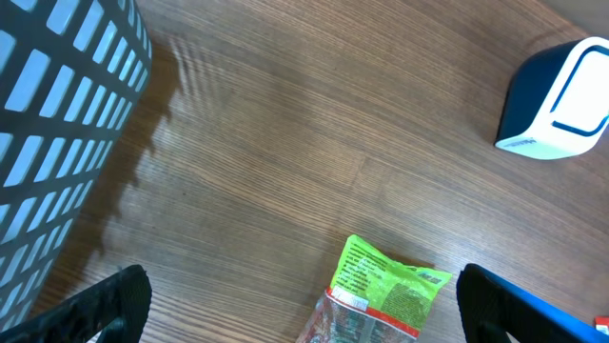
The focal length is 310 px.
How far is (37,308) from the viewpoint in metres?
0.291

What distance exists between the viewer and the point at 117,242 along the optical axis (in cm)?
30.3

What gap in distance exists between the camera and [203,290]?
0.321 metres

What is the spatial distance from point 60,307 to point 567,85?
1.372 feet

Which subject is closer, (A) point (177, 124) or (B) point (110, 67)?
(B) point (110, 67)

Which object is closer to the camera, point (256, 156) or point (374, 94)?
point (256, 156)

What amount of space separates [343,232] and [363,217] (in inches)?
1.12

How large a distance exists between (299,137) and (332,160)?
0.045 meters

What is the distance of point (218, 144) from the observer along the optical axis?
31.9 cm

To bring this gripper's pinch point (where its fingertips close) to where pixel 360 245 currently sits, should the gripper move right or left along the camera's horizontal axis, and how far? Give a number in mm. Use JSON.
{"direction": "right", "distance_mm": 61}

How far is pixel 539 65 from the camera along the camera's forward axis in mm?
339

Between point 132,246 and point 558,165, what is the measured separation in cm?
52.7

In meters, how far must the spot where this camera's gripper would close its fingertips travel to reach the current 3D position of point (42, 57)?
0.150

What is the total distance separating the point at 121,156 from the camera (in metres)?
0.300

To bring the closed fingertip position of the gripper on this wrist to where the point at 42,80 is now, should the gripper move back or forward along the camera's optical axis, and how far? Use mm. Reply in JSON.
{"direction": "forward", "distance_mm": 48}

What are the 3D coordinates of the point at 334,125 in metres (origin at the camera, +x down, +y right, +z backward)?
(-0.052, 0.032, -0.343)

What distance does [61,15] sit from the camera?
136 millimetres

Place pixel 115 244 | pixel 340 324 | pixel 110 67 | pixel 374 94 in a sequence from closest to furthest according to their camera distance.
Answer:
1. pixel 110 67
2. pixel 115 244
3. pixel 340 324
4. pixel 374 94

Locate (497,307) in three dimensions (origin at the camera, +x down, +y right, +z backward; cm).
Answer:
(3.3, 4.7, -7.6)

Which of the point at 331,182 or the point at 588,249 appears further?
the point at 588,249

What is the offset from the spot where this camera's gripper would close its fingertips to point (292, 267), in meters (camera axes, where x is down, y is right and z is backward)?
(0.070, -0.013, -0.244)

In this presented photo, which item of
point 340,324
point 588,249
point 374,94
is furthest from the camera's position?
point 588,249

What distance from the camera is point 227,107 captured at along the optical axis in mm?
319

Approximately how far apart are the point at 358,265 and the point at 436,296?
4.99 inches

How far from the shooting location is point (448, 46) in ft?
1.208

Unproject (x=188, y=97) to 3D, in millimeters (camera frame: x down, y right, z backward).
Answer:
(-75, -118, -311)

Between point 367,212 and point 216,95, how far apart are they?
20.9cm
